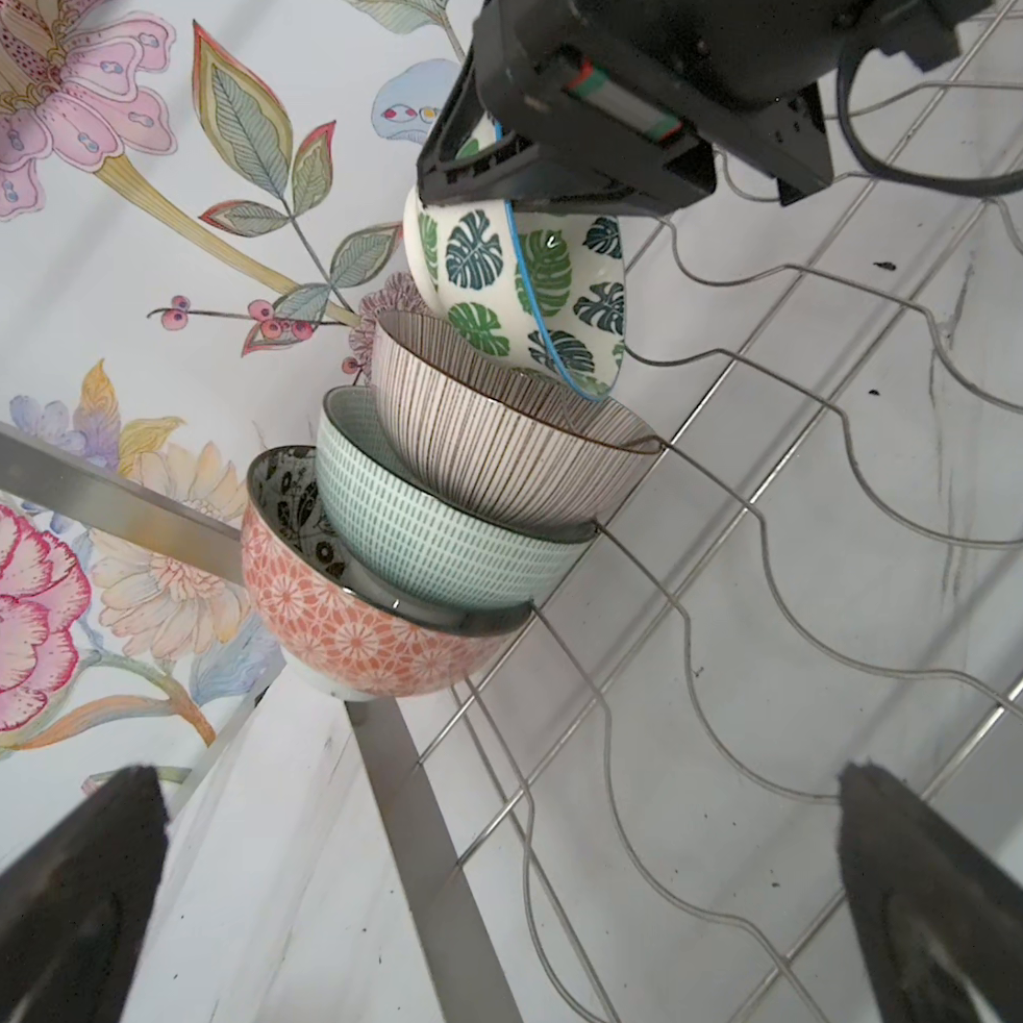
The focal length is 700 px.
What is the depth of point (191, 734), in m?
0.487
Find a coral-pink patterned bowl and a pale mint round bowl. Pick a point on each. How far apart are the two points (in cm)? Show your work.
Coral-pink patterned bowl: at (355, 630), depth ≈ 21.7 cm
Pale mint round bowl: at (459, 562), depth ≈ 22.1 cm
Gap in the image plane ≈ 3.7 cm
Depth gap = 22.1 − 21.7 = 0.4 cm
Distance = √(gap in the image plane² + depth gap²) = √(3.7² + 0.4²) = 3.7 cm
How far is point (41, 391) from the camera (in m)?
0.383
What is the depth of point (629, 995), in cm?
18.2
